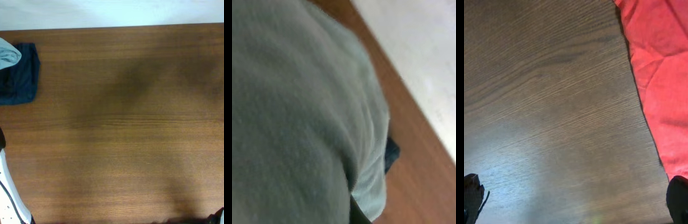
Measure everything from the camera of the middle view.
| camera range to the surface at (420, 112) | 34 cm. |
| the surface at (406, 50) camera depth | 28 cm. |
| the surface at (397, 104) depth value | 32 cm. |
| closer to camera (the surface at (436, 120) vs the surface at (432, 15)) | The surface at (432, 15). |
